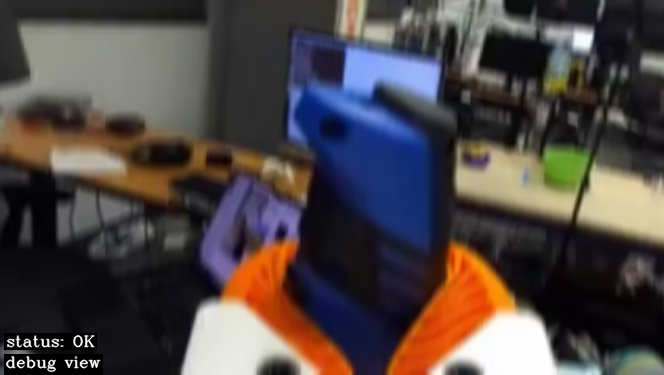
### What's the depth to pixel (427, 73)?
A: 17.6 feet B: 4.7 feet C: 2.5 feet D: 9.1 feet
B

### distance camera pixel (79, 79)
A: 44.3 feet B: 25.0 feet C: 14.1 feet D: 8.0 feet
D

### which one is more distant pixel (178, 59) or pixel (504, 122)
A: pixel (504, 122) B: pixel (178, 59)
A

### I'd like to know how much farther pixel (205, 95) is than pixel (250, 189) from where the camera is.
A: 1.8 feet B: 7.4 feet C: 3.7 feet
B

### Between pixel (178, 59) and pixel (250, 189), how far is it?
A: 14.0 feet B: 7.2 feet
B

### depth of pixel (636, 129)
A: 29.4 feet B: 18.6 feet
B

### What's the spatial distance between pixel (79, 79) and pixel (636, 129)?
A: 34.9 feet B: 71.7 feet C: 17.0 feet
C

